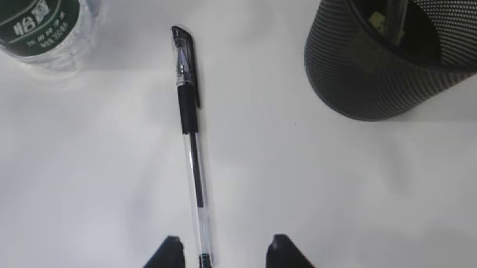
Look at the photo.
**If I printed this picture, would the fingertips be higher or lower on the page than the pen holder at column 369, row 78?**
lower

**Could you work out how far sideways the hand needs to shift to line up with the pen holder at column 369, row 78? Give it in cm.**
6.6 right

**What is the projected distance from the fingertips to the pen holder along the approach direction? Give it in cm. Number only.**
6.9

